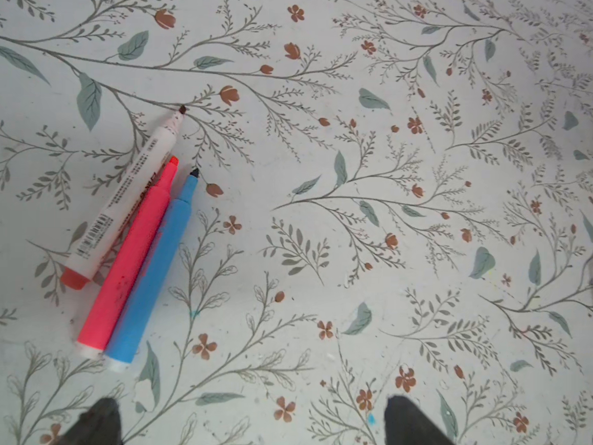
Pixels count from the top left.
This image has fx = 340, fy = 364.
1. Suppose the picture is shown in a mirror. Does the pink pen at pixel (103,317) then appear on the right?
yes
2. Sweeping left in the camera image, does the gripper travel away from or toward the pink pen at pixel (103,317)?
toward
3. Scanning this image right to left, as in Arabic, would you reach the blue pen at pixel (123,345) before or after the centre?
after
